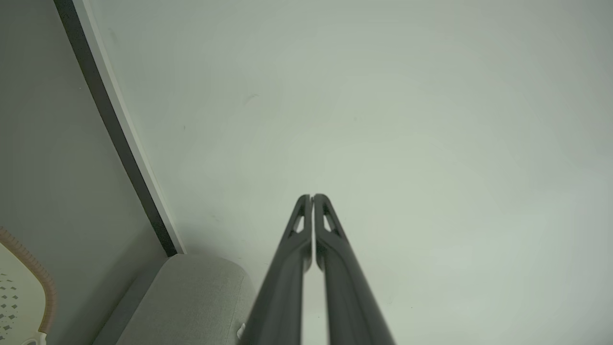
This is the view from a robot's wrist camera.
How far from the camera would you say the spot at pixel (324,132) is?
Approximately 58 cm.
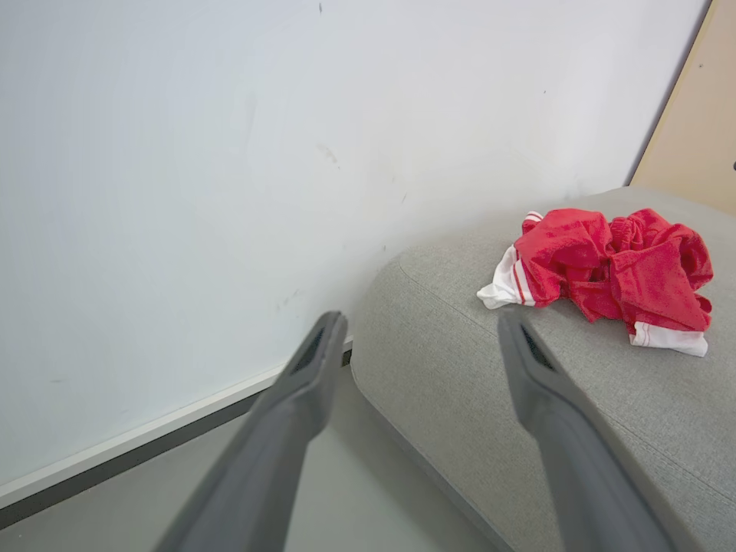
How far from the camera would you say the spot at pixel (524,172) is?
Approximately 89 cm.
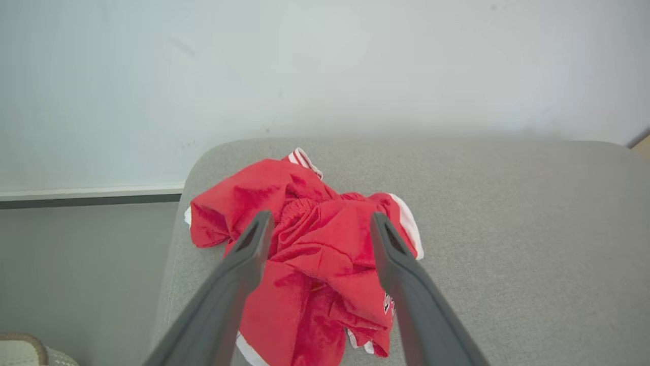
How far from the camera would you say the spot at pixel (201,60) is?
Approximately 42 cm.
